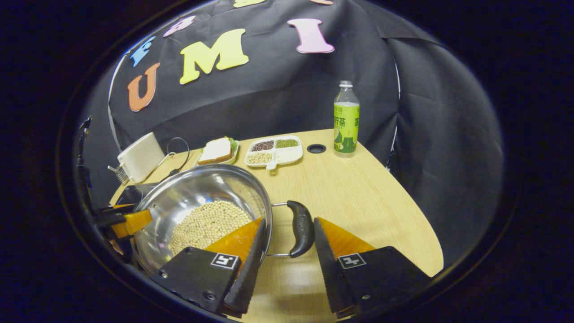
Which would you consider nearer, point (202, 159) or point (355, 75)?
point (202, 159)

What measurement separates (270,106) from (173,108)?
52.8cm

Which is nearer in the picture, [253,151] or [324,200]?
[324,200]

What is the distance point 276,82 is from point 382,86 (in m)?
0.524

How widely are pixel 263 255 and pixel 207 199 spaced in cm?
19.9

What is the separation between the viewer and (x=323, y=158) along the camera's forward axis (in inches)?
14.53

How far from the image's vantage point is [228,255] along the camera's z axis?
68mm

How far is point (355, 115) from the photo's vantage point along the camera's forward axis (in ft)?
0.922

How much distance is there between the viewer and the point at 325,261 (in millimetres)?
77

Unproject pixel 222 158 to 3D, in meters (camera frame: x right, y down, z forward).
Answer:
(-0.192, -0.021, 0.394)

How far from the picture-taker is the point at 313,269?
14.1 centimetres

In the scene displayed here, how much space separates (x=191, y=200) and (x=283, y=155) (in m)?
0.264

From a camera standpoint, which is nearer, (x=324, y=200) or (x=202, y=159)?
(x=324, y=200)

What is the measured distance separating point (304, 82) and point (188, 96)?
1.888ft

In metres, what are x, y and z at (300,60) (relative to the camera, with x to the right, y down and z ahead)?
(0.053, -0.518, 0.477)

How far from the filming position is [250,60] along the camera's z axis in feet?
1.543

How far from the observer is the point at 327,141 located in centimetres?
44.5

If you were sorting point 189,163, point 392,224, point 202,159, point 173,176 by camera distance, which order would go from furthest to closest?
point 189,163 > point 202,159 > point 173,176 > point 392,224

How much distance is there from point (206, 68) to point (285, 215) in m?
0.764

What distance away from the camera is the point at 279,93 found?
572 mm

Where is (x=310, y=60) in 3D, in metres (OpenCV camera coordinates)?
(0.097, -0.525, 0.475)

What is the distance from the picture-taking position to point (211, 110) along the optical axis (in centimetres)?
58.4

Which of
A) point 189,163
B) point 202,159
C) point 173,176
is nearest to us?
point 173,176
